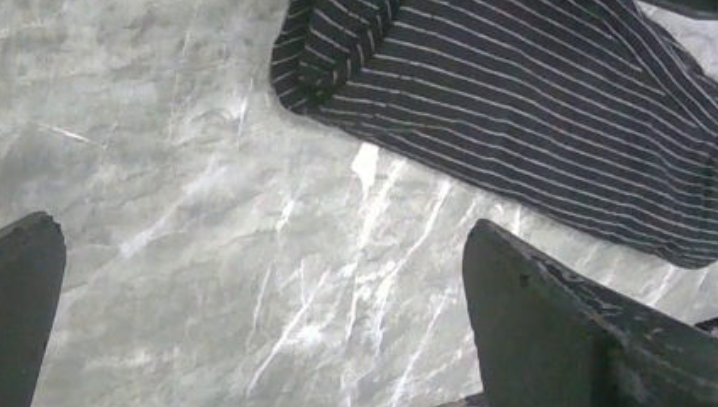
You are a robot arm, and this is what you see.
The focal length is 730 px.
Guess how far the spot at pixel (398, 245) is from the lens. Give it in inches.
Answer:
11.0 inches
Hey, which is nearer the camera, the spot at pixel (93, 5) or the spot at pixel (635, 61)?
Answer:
the spot at pixel (93, 5)
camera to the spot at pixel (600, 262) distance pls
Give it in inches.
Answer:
14.3 inches
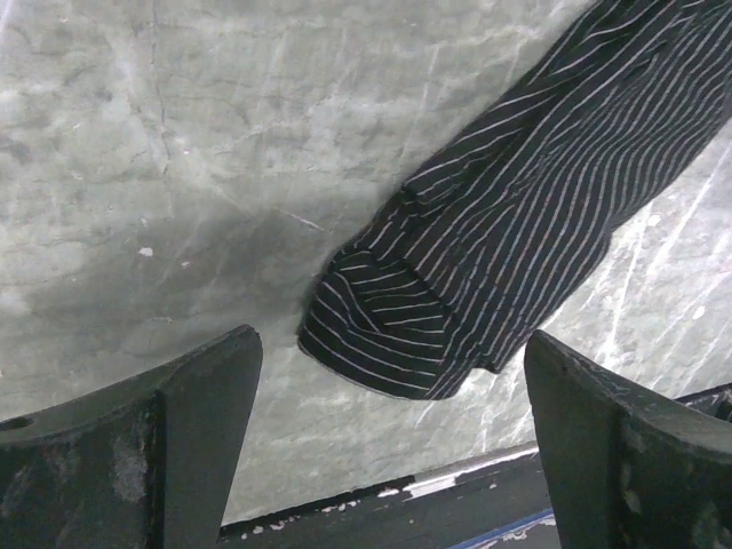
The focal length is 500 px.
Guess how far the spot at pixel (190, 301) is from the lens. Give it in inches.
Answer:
6.2 inches
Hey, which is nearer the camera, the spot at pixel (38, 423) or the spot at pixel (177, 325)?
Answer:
the spot at pixel (38, 423)
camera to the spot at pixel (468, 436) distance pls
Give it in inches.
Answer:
9.8 inches
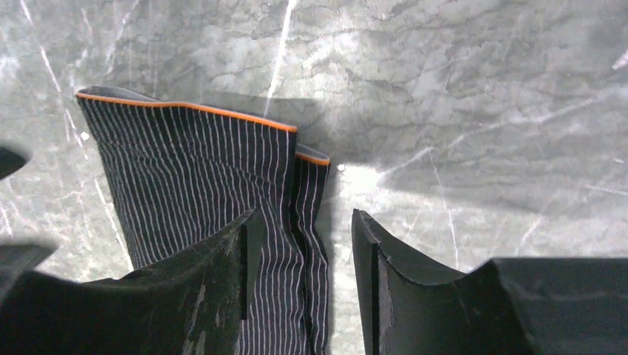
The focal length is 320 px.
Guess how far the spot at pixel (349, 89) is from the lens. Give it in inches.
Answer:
5.9 inches
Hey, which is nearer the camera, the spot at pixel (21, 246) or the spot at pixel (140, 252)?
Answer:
the spot at pixel (21, 246)
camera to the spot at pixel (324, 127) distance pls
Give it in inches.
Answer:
6.4 inches
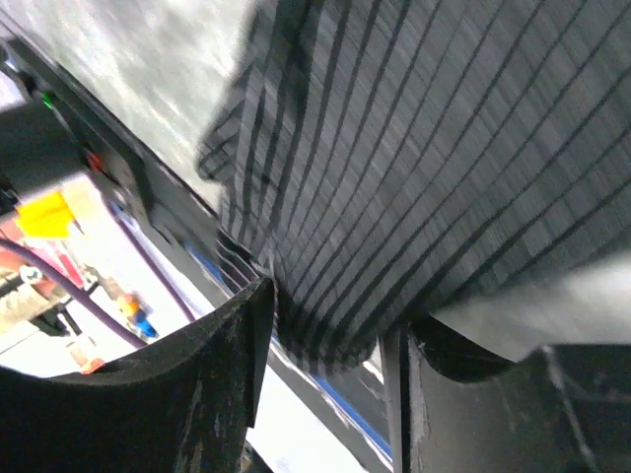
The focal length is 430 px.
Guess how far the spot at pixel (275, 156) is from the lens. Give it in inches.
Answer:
5.4 inches
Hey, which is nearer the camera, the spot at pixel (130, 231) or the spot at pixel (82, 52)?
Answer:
the spot at pixel (82, 52)
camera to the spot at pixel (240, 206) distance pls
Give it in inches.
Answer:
6.3 inches
